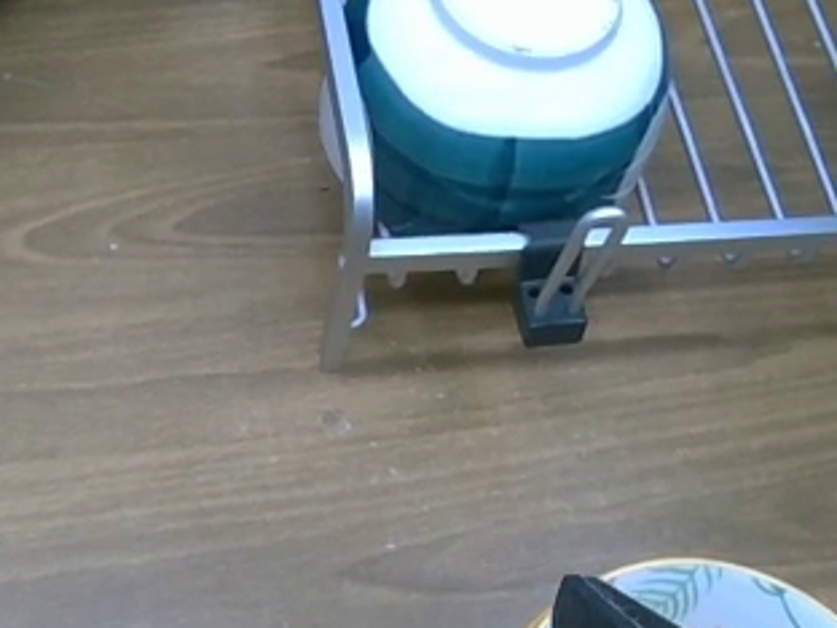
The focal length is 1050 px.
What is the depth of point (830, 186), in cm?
42.0
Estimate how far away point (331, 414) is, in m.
0.37
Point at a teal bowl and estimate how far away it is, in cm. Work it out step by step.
Pixel: (505, 41)
Edge pixels: (364, 92), (663, 46)
Apparent span = √((663 − 364)² + (92 − 46)²) = 303 px
Physical span ≈ 9.4 cm
Distance = focal length × physical span / apparent span = 1050 × 9.4 / 303 = 32.6 cm
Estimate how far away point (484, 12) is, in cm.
30.5
